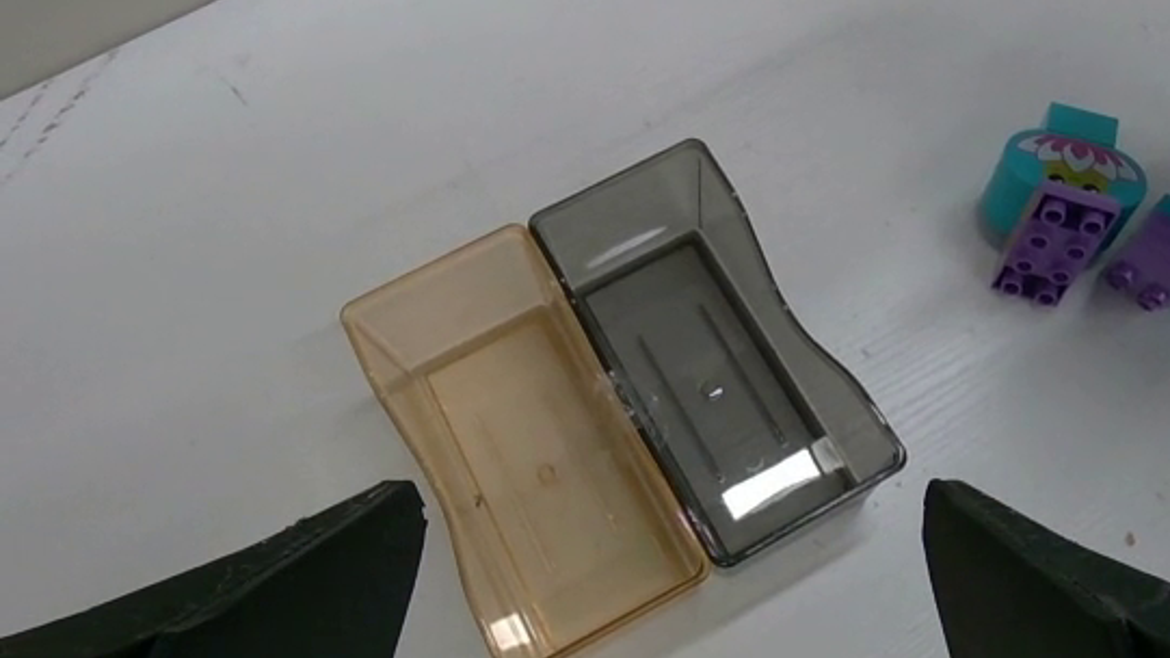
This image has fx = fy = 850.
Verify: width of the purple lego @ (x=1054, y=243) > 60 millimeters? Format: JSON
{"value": false}
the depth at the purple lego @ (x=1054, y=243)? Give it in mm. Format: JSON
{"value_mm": 358}
